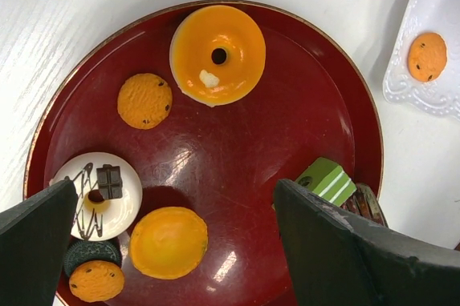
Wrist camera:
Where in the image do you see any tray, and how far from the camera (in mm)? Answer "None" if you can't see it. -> (282, 94), 295 mm
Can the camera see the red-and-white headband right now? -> nope
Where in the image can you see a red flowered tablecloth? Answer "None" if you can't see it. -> None
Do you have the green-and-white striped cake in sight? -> yep
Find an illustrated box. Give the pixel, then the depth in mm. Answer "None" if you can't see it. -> None
